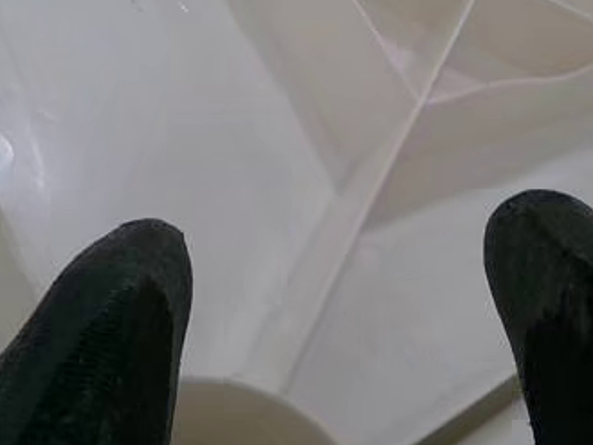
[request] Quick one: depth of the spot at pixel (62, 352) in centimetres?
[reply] 7 cm.
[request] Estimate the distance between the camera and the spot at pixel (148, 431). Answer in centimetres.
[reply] 8 cm.
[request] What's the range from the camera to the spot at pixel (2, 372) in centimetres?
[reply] 7 cm.
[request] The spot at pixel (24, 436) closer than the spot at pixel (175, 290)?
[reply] Yep.
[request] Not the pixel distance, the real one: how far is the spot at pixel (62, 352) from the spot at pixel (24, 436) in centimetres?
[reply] 1 cm.
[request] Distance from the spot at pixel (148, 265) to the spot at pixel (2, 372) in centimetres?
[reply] 2 cm.
